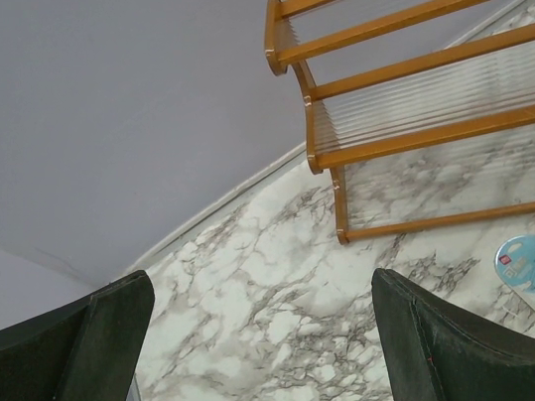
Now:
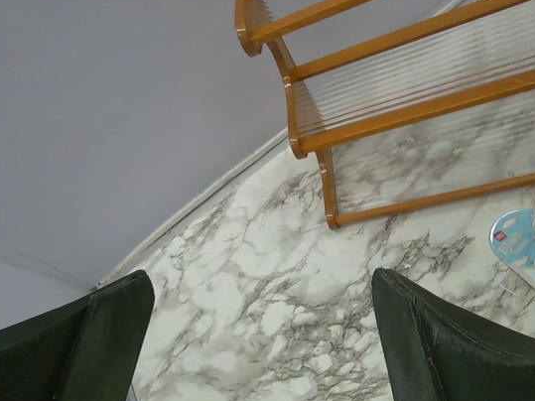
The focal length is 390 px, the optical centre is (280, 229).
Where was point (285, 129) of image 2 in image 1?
[301, 145]
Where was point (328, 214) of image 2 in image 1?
[338, 229]
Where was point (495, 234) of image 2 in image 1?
[500, 258]
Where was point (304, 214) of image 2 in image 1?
[315, 228]
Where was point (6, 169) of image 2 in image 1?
[34, 167]
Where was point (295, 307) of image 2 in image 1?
[301, 317]
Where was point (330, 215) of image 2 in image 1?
[340, 230]
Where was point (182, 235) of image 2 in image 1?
[194, 241]
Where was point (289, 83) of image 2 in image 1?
[309, 102]
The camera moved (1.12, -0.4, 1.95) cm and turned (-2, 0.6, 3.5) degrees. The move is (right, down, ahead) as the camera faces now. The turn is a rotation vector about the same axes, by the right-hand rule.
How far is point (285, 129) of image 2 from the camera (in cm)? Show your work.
Same point in image 1: (301, 145)
Lens distortion: small
Without the rotation = (301, 145) rotated by (2, -0.6, -3.5) degrees = (291, 130)
Disparity in x = 291 - 285 = 6 px, too small to triangulate
Depth by eye: about 71.7 cm
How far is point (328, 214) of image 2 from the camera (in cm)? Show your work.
Same point in image 1: (338, 229)
Lens distortion: small
Without the rotation = (338, 229) rotated by (2, -0.6, -3.5) degrees = (333, 212)
Disparity in x = 333 - 328 = 5 px, too small to triangulate
Depth by eye: about 56.1 cm
